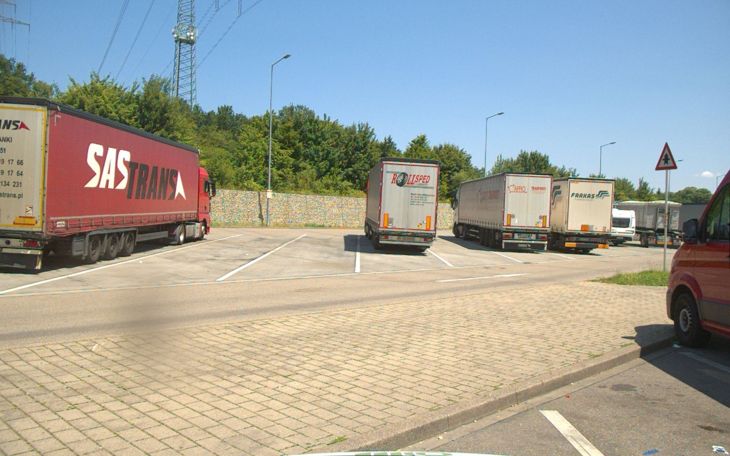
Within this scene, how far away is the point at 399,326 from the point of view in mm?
8197

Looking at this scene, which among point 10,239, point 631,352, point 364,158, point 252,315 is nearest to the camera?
point 631,352

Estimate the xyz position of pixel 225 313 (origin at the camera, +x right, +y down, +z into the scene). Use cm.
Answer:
(-230, 134, 967)

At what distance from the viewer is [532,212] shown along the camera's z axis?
105ft

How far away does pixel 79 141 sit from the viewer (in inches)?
635

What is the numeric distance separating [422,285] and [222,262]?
25.5ft

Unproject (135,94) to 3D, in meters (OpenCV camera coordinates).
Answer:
(-17.08, -9.01, 44.48)

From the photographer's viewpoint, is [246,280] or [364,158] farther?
[364,158]

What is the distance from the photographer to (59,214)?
15268 mm

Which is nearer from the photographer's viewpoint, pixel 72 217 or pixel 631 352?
pixel 631 352

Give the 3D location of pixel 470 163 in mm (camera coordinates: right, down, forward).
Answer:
(12169, -7081, 74790)

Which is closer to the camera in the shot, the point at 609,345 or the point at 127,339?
the point at 127,339

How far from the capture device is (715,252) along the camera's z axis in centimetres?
747

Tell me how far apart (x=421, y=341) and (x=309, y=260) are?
49.4ft

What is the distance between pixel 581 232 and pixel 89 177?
82.4ft

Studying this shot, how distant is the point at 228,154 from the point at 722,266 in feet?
153

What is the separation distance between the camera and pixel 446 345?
7.17m

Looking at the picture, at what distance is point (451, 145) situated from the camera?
75.2 metres

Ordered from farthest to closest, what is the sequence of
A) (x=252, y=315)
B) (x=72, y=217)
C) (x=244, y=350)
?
(x=72, y=217), (x=252, y=315), (x=244, y=350)

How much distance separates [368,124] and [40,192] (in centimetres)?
4887

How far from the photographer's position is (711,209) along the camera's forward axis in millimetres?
7779

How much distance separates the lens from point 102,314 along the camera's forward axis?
374 inches

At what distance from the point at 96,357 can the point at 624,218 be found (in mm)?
44708
